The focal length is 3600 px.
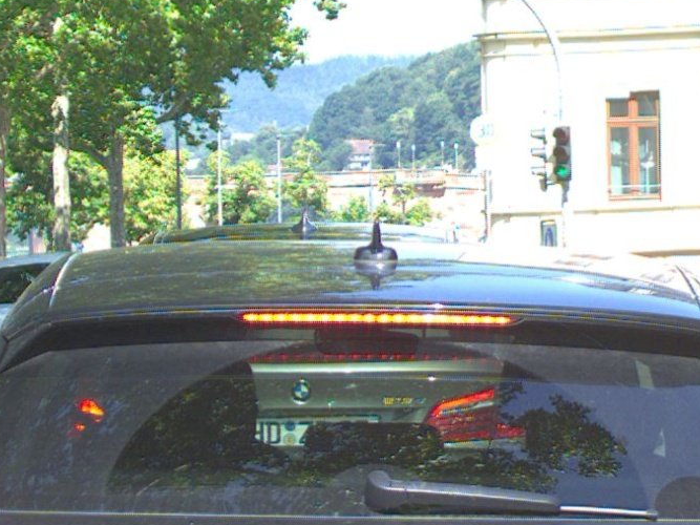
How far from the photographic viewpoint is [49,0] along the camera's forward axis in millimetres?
72632

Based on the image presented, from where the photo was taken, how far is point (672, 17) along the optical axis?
68.8 meters

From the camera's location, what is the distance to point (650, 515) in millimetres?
5355

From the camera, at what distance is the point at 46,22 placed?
239 ft

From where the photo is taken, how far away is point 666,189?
6901 cm
